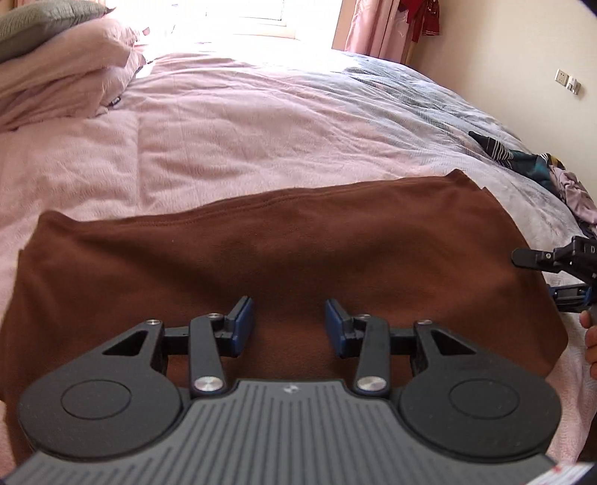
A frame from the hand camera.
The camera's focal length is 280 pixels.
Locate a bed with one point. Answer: (x=231, y=123)
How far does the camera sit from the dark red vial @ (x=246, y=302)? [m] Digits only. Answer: Not found.
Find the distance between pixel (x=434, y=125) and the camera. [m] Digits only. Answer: 0.544
